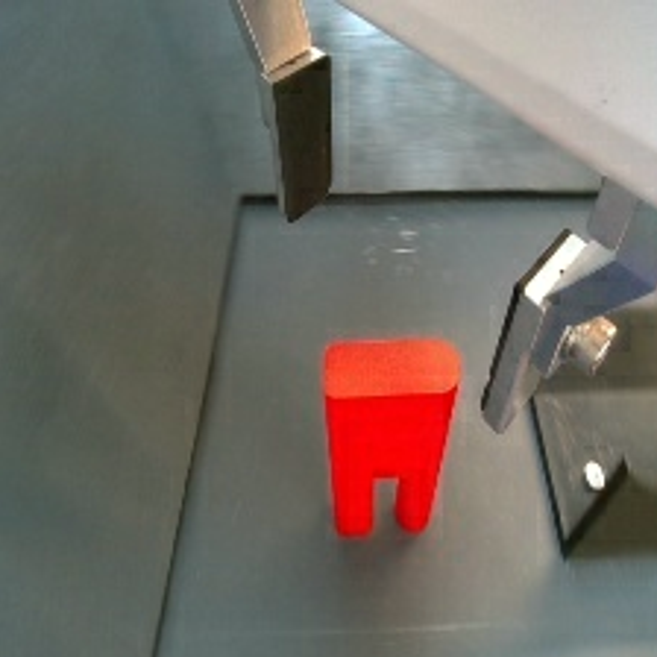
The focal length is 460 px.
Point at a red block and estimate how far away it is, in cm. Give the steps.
Location: (388, 406)
Endpoints: (329, 438), (444, 438)
Apparent span = 444 - 329 = 115 px
Physical span ≈ 4.7 cm
Distance = focal length * physical span / apparent span = 460 * 4.7 / 115 = 18.8 cm
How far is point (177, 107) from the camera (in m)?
0.339
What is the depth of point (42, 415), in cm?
20.9
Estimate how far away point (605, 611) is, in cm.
23.3
